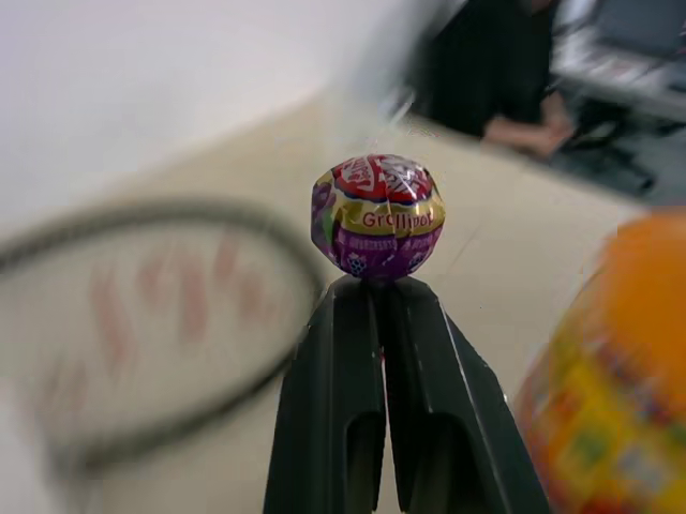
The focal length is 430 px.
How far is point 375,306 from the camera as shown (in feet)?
0.270

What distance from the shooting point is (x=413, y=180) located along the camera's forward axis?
0.082 metres

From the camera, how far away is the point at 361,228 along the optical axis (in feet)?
0.259

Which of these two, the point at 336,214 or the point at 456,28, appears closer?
the point at 336,214

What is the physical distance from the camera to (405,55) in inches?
32.84

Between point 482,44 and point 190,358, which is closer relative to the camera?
point 190,358

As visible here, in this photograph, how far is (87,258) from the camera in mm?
407

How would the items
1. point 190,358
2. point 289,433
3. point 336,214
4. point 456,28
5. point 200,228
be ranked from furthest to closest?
point 456,28
point 200,228
point 190,358
point 336,214
point 289,433

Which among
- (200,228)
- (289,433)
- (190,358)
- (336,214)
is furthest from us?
(200,228)

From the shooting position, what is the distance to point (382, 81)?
824mm

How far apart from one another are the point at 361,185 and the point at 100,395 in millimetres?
305

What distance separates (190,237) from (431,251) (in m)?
0.398

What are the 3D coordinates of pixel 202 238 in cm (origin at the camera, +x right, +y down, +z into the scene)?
(-14.6, -2.2, 44.1)

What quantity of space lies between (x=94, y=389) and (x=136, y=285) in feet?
0.358

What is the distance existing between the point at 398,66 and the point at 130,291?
68.3 centimetres

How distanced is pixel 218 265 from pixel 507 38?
0.839m

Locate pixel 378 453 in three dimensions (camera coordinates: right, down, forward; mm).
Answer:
(6, 29, 63)

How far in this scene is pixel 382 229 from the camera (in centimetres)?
7.9

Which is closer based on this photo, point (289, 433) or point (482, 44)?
point (289, 433)

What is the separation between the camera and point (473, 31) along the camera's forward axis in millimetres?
885

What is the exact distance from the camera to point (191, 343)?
1.134 ft

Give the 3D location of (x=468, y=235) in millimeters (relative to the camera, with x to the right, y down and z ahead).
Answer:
(151, -29, 504)
